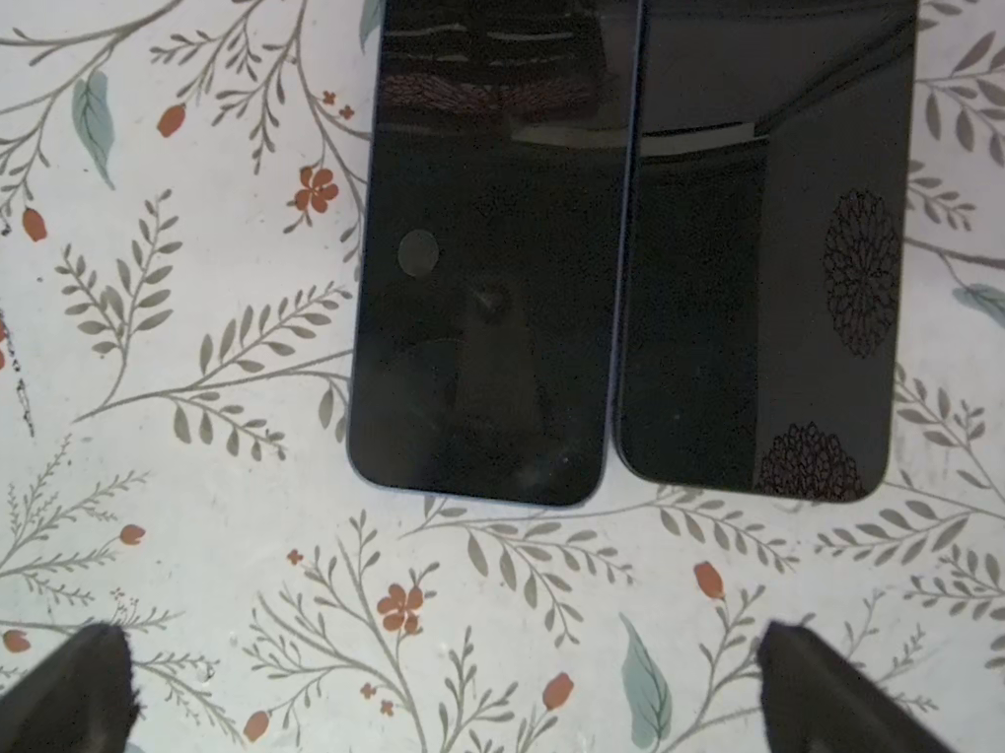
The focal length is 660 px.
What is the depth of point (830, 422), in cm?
17.7
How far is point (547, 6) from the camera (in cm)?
18.7
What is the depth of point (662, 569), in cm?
18.5
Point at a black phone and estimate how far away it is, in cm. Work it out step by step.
Pixel: (510, 14)
Opposite edges: (368, 205), (620, 224)
Size in the image = √((620 - 368)² + (224 - 205)²) = 253 px
True size ≈ 7.1 cm
Depth = focal length · true size / size in the image = 660 · 7.1 / 253 = 18.5 cm
